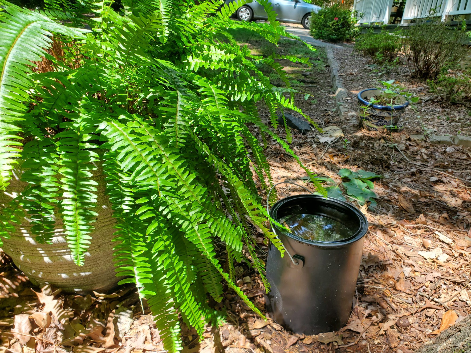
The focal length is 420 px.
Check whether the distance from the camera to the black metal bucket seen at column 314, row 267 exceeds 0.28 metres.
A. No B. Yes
B. Yes
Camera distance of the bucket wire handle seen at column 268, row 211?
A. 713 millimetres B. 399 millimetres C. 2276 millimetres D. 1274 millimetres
A. 713 millimetres
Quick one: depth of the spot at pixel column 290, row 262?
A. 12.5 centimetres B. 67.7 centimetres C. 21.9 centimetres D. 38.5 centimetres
B. 67.7 centimetres
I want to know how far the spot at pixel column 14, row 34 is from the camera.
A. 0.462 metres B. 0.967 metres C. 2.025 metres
A. 0.462 metres
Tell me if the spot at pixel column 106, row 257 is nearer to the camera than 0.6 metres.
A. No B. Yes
A. No
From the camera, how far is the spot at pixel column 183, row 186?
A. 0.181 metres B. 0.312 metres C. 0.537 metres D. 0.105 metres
C. 0.537 metres
